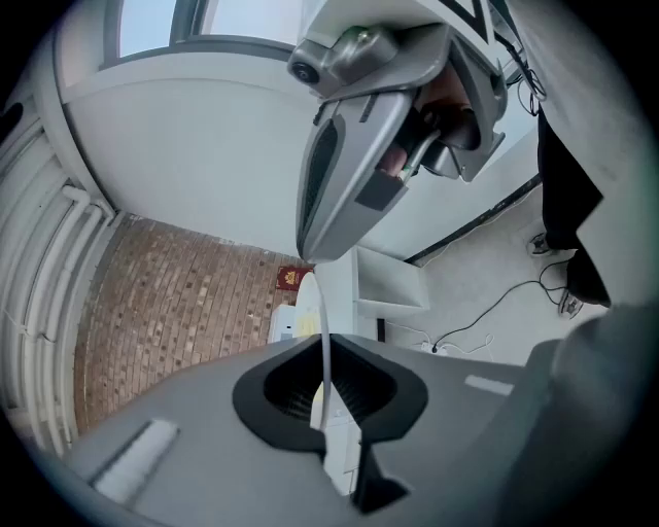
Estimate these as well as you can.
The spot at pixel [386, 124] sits 42 millimetres from the camera.
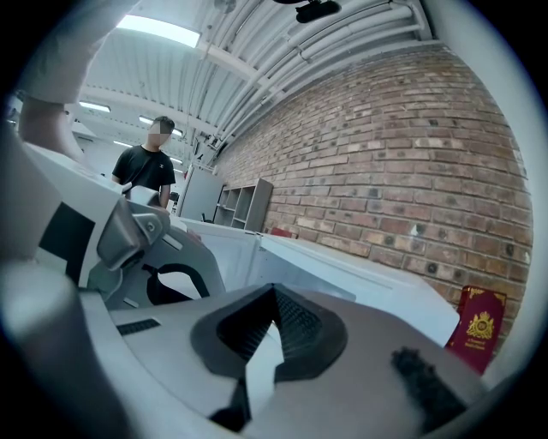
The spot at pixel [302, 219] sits 670 millimetres from the camera.
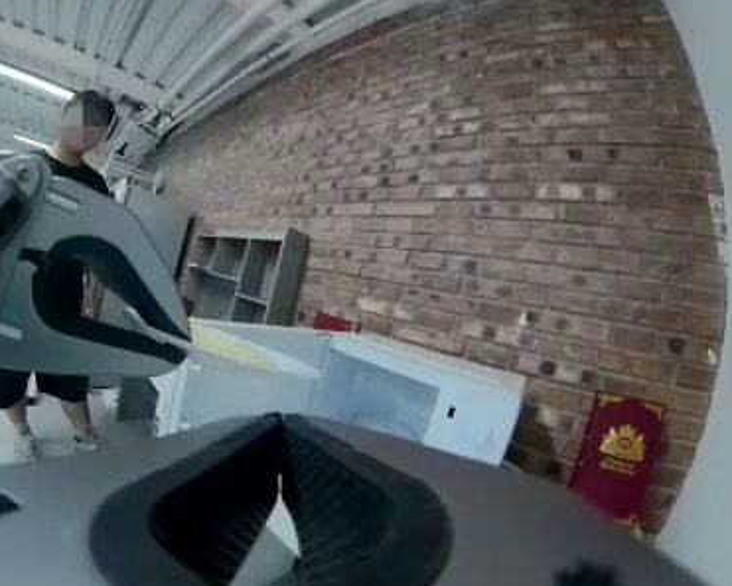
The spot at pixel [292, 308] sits 1205 millimetres from the camera.
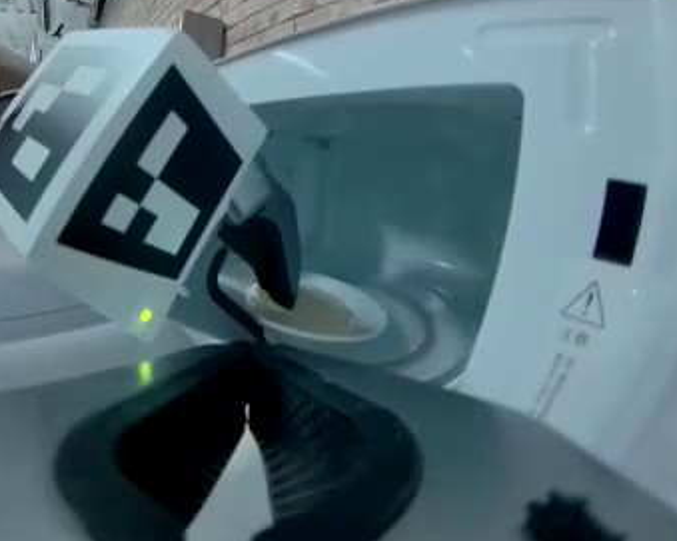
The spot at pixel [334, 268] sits 472 millimetres from the camera.
